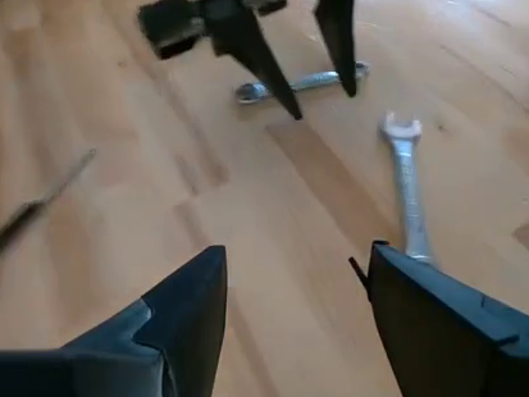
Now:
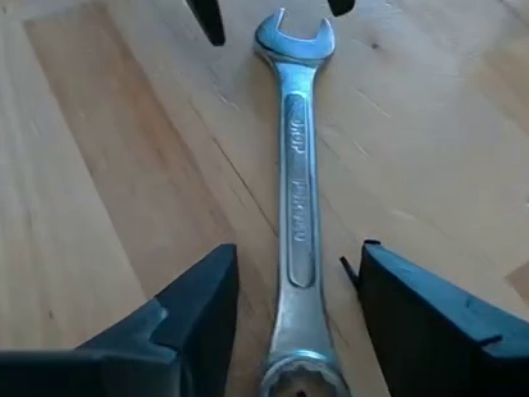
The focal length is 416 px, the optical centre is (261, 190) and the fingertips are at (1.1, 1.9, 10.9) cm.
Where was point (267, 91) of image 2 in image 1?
[387, 153]
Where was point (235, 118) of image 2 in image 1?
[373, 167]
